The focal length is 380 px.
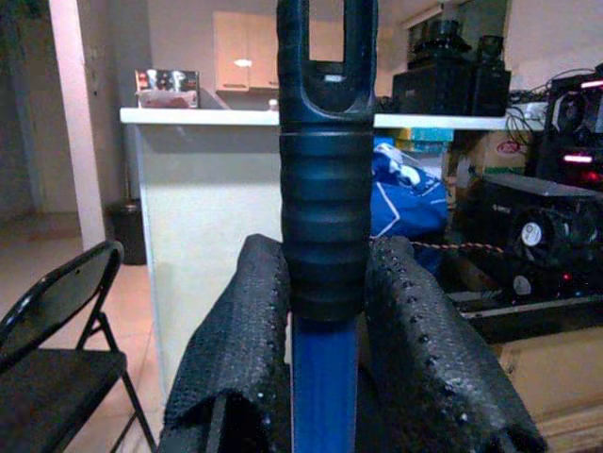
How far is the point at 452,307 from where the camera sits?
86mm

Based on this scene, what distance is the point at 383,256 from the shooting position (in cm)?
9.0

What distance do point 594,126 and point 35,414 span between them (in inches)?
58.42

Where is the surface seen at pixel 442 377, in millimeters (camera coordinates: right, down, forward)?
(25, 28, 65)

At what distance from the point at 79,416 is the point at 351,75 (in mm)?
985

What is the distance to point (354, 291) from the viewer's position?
0.306 ft

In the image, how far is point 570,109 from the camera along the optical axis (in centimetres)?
98.1

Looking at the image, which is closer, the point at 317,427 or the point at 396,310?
the point at 396,310

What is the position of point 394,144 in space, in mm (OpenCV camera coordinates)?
(270, -211, 1079)

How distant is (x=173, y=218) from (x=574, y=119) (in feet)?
3.754

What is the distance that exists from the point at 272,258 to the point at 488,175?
1128mm

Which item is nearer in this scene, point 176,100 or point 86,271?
point 86,271

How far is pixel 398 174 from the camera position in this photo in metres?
0.972

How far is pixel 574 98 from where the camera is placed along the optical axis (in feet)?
3.198

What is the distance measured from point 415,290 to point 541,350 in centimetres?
79.3

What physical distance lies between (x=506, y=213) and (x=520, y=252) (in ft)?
0.603

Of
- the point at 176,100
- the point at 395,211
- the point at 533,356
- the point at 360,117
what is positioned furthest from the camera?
the point at 176,100

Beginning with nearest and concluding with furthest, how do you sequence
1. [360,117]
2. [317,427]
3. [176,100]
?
[360,117]
[317,427]
[176,100]

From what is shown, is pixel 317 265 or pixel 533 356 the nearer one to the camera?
pixel 317 265

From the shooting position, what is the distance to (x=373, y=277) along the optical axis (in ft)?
0.287

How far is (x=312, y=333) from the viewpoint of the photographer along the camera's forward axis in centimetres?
10.4

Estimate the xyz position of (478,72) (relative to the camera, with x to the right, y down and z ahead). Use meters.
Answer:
(0.489, -0.399, 1.031)

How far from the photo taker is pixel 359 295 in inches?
3.81
